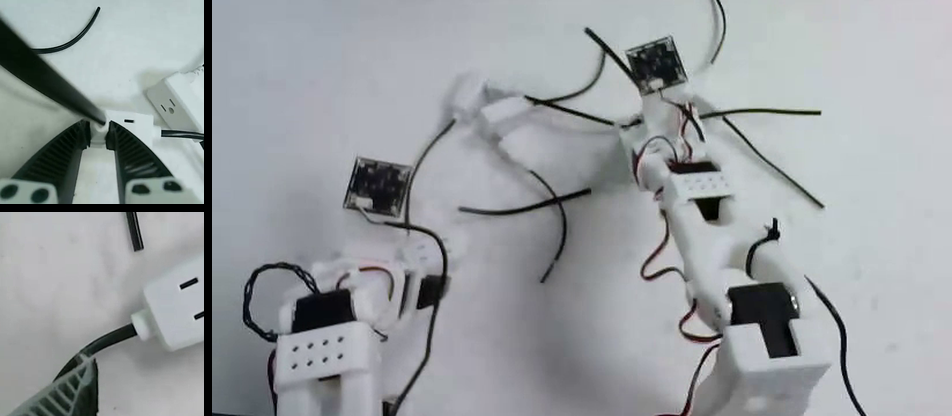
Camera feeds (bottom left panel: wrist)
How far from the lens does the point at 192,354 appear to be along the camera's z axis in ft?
0.488

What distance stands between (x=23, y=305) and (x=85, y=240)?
0.038 metres

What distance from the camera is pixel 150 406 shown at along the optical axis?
0.152 metres

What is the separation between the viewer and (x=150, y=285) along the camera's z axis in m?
0.135

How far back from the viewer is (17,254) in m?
0.166

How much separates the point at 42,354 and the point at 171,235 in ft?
0.236

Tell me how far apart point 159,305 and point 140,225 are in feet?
0.128

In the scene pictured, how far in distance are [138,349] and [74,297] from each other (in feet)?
0.111

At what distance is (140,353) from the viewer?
15.3cm

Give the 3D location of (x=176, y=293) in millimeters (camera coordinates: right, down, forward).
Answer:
(26, -7, 132)

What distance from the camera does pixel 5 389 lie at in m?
0.165

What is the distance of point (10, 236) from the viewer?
6.55 inches

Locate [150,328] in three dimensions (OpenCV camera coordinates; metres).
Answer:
(0.018, 0.006, 0.143)

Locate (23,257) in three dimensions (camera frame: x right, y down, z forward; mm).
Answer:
(-33, -24, 165)

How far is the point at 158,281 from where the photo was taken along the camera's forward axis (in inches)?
5.31

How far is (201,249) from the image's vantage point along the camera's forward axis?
149mm

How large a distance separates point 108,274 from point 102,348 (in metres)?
0.030

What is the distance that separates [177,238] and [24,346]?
0.253 feet
